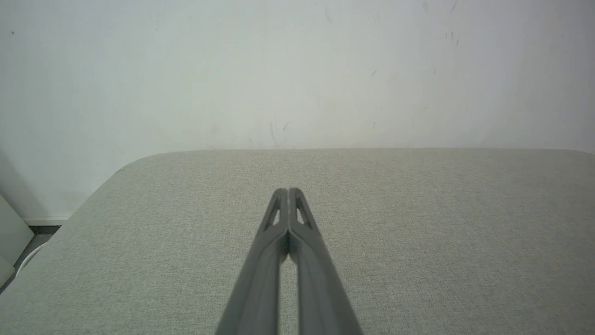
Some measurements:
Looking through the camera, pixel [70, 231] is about 271 mm away.
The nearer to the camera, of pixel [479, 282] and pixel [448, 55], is pixel [479, 282].
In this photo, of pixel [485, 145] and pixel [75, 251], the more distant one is pixel [485, 145].
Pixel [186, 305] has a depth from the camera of 190 mm.
